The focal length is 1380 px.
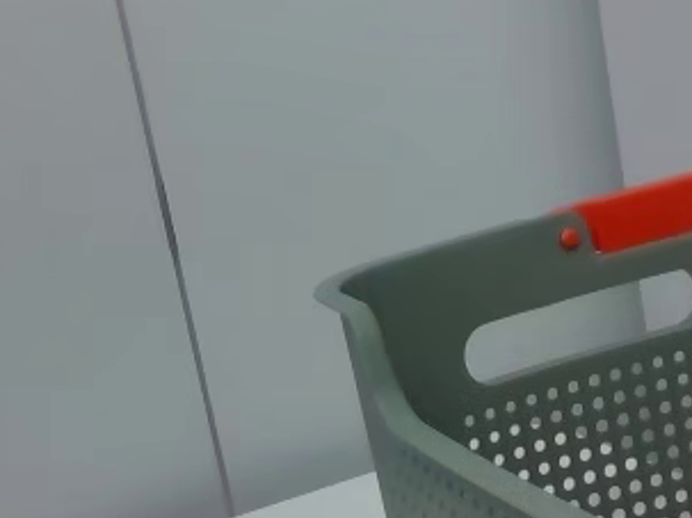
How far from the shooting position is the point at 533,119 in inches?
37.03

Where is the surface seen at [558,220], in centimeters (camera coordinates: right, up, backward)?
(9.0, 1.6, -59.9)

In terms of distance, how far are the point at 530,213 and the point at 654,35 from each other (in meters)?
0.154

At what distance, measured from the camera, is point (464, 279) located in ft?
1.898

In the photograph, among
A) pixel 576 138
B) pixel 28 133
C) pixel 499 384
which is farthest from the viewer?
pixel 576 138

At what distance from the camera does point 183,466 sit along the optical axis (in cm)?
88.7

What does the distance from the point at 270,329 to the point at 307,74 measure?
0.166 metres

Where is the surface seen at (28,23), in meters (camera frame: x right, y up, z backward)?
(-0.186, 0.138, -0.806)

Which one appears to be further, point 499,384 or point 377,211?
point 377,211

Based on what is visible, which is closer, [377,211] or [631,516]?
[631,516]

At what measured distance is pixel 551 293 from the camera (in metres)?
0.597

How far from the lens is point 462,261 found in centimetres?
57.8

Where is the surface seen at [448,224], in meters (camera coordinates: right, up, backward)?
(0.068, 0.023, -0.930)

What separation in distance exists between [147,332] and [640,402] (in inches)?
13.94

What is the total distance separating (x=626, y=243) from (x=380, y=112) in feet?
1.050

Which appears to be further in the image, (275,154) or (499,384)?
(275,154)

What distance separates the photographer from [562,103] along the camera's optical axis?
37.27 inches

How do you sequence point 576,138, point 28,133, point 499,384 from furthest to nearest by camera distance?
1. point 576,138
2. point 28,133
3. point 499,384

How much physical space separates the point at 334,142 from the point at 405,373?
345 mm

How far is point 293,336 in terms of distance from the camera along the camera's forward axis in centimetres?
90.1

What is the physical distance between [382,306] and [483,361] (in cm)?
39.5

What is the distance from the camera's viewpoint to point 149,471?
0.878 metres

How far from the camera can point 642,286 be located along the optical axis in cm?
96.2
